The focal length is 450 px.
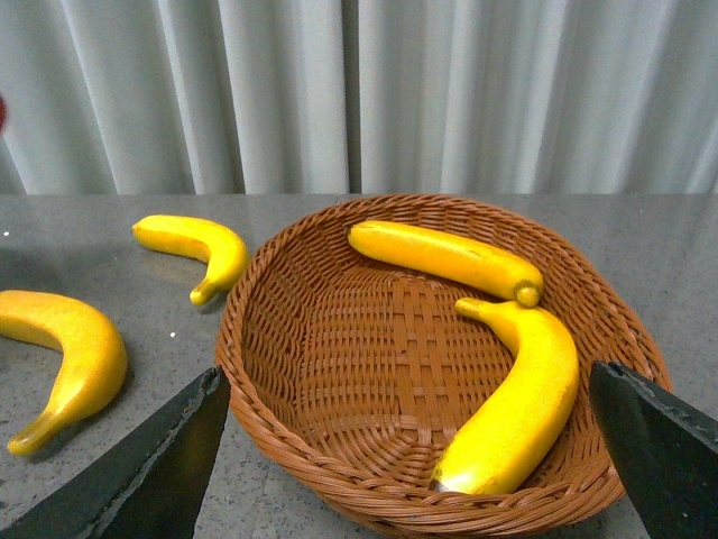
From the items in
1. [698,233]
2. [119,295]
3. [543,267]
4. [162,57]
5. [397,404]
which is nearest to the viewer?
[397,404]

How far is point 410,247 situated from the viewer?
0.397 metres

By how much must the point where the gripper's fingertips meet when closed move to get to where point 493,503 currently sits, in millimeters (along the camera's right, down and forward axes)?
(45, 68, 75)

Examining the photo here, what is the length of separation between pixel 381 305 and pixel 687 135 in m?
0.539

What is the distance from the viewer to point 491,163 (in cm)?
65.6

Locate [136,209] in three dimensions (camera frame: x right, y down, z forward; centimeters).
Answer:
(-30.5, -9.0, 60.7)

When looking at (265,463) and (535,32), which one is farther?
(535,32)

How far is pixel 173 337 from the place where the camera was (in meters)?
0.365

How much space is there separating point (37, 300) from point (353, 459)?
11.17 inches

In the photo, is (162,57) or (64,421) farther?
(162,57)

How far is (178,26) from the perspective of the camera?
55.9cm

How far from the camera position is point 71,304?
0.342m

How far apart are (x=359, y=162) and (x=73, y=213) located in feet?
1.308

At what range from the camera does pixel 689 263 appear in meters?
0.465

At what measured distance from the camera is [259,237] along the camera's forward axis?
1.730 ft

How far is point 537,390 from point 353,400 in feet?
0.368

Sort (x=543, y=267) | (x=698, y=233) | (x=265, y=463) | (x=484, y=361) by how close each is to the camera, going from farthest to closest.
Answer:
(x=698, y=233) > (x=543, y=267) > (x=484, y=361) > (x=265, y=463)

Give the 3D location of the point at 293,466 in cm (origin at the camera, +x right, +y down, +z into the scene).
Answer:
(-2.8, 8.1, 18.7)

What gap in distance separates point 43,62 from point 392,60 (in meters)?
0.474

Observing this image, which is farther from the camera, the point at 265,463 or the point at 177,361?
the point at 177,361

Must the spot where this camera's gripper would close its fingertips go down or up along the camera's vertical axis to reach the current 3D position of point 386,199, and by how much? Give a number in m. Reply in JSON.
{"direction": "up", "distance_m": 0.097}

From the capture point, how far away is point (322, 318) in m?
0.364

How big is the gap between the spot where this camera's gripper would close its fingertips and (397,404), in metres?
0.195

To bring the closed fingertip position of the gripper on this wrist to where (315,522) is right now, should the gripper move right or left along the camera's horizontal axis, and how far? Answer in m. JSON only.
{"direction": "left", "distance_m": 0.031}

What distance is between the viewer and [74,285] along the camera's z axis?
0.437m

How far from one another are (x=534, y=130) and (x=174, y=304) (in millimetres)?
506

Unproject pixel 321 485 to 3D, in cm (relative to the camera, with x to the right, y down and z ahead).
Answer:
(-1.6, 8.6, 18.1)
